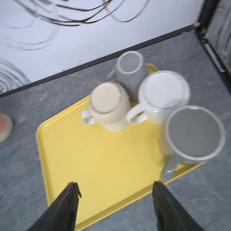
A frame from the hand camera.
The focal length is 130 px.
> How far would my fingertips travel in a straight line to get to the yellow tray at (x=94, y=156)?
23.6 cm
